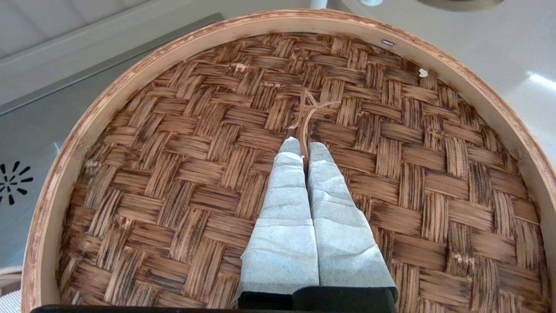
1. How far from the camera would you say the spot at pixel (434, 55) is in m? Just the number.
0.18
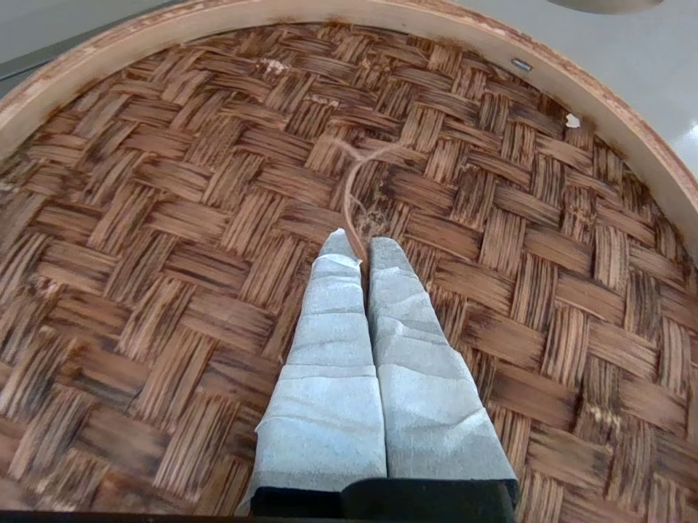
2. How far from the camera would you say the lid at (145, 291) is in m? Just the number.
0.14
